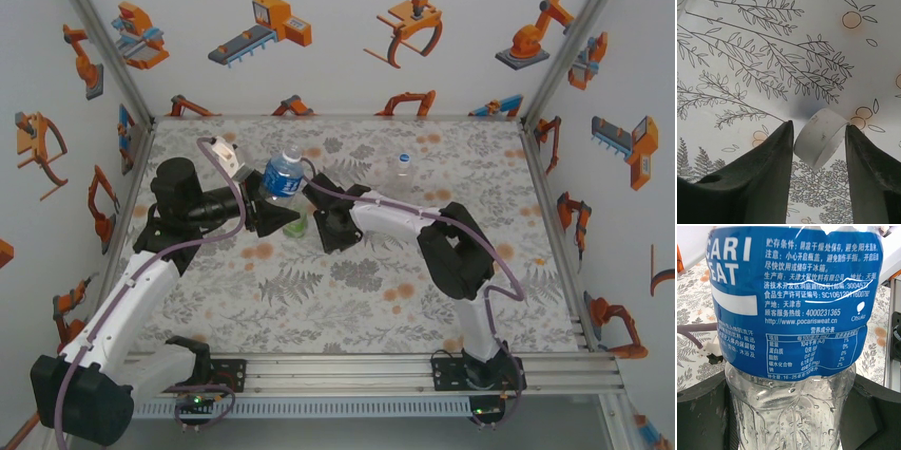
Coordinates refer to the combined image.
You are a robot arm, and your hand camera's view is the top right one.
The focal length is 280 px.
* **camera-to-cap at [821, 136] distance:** 13.9 centimetres.
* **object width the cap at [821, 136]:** 3.1 centimetres.
